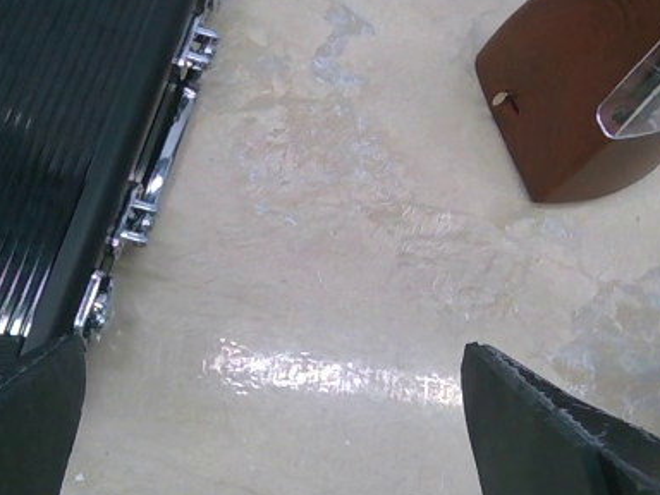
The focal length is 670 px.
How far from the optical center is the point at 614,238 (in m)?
0.41

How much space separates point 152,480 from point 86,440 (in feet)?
0.11

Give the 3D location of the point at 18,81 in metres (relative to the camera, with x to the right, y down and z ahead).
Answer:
(-0.132, -0.070, 0.277)

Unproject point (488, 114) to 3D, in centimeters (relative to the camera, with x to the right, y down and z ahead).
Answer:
(9.6, -8.0, 40.7)

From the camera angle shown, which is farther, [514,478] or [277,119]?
[277,119]

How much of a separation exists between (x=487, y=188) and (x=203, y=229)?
166mm

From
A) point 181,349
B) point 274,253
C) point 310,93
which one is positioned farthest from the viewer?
point 310,93

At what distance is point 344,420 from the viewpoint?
1.093 ft

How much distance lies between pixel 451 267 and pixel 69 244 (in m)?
0.20

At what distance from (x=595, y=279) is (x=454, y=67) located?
0.15 meters

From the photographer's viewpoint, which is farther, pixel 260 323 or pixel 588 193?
pixel 588 193

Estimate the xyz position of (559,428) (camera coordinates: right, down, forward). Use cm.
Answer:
(3.2, 2.6, 9.5)

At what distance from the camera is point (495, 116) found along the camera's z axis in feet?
1.32

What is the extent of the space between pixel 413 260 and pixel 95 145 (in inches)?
6.93

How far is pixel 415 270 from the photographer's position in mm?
366

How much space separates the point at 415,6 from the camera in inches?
16.39

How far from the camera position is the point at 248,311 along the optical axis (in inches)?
13.23

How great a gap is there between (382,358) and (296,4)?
212 mm

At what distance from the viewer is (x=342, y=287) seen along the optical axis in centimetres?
35.3

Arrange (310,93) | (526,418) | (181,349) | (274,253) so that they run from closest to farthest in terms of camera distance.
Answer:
(526,418) < (181,349) < (274,253) < (310,93)

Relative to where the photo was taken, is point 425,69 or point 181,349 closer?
point 181,349

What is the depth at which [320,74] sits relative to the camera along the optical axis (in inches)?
15.18

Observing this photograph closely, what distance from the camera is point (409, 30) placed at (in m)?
0.41
